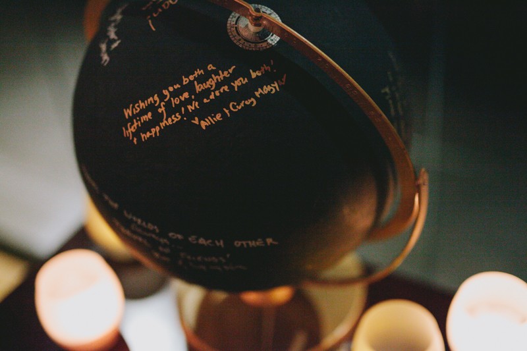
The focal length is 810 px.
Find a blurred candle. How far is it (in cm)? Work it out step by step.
Position in the image: (80, 300)
Endpoints: (62, 253), (97, 349)
Size in pixels = √((97 − 62)² + (349 − 253)²) = 102 px
Actual size ≈ 8.5 cm
Depth = focal length × actual size / size in pixels = 810 × 8.5 / 102 = 67.5 cm
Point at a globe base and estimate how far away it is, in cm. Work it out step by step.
Position in the image: (272, 316)
Endpoints: (181, 323), (363, 308)
Size in pixels = √((363 − 181)² + (323 − 308)²) = 183 px
Actual size ≈ 16.5 cm
Depth = focal length × actual size / size in pixels = 810 × 16.5 / 183 = 73.0 cm
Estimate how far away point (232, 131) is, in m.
0.513
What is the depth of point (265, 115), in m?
0.512
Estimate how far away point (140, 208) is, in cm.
54.1
